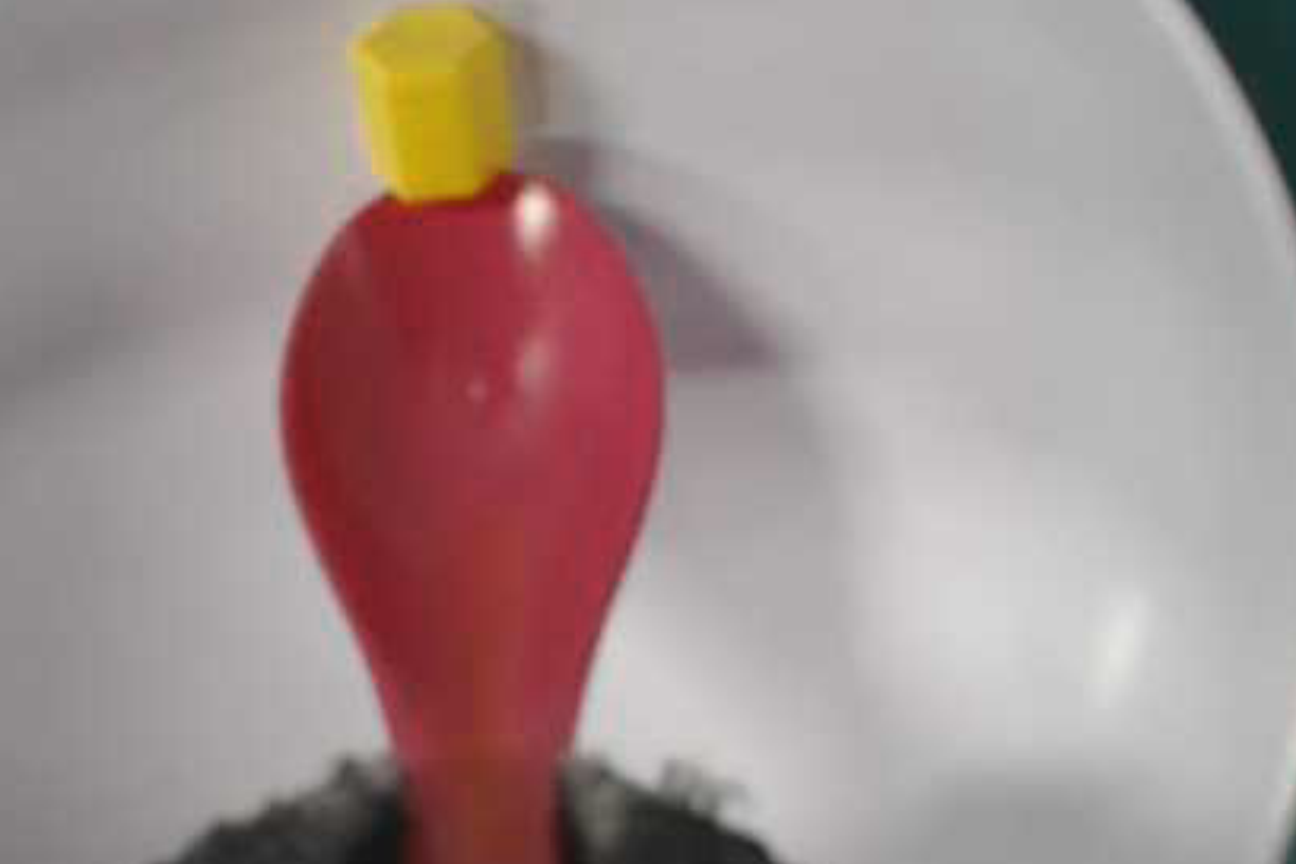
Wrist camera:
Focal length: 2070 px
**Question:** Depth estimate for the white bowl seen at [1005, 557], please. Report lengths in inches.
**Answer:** 8 inches.

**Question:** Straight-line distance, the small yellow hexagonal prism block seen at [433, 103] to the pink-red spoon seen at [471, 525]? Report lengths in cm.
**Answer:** 4 centimeters.

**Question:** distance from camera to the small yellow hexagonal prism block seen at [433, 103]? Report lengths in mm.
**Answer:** 189 millimeters.

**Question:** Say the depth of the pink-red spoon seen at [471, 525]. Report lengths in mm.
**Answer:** 176 millimeters.

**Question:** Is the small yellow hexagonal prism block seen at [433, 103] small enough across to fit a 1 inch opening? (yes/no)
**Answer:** Yes.

